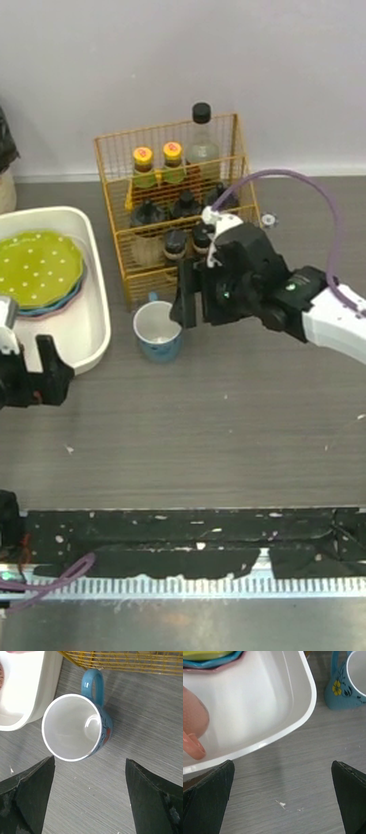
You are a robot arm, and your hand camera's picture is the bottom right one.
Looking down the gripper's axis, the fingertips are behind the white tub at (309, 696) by 0.129 m.
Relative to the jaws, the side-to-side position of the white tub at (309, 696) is 0.035 m to the right.
